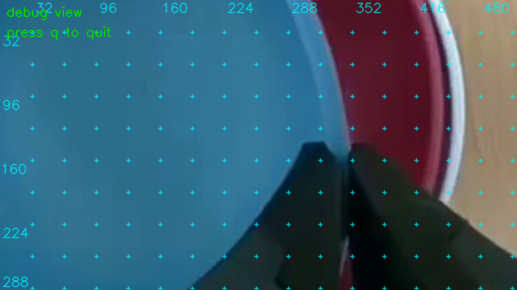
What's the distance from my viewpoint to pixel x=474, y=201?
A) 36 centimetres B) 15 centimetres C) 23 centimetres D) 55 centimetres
C
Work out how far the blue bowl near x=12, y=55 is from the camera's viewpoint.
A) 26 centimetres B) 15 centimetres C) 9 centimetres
B
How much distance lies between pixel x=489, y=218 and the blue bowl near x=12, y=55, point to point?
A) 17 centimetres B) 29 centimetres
A
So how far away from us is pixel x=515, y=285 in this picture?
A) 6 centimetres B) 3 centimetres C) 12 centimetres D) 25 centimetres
A
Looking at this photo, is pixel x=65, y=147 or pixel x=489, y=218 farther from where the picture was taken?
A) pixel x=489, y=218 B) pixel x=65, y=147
A
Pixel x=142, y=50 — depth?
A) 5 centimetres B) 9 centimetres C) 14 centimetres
C
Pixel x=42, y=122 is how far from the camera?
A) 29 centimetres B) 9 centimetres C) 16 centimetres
C
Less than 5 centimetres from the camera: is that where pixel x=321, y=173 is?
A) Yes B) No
B
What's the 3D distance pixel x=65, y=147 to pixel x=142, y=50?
3 centimetres
